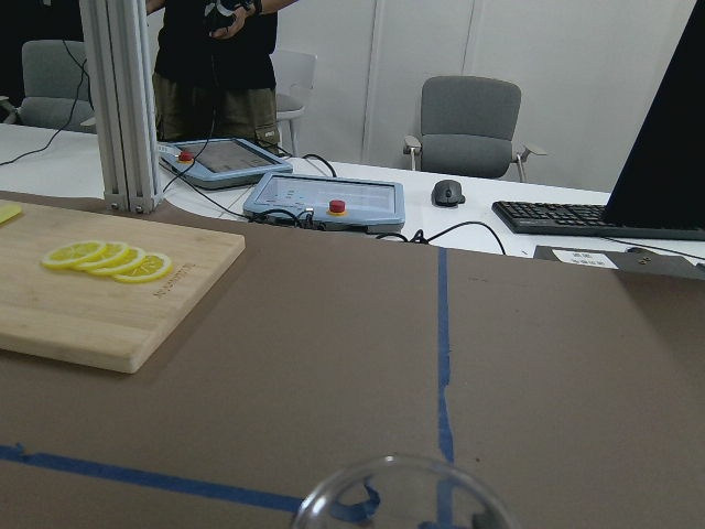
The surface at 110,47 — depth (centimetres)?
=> 56.0
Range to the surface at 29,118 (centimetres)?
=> 225.7
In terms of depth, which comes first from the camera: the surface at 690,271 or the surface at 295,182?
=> surface at 690,271
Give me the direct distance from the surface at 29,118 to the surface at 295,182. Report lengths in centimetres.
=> 184.7
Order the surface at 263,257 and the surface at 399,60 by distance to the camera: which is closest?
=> surface at 263,257
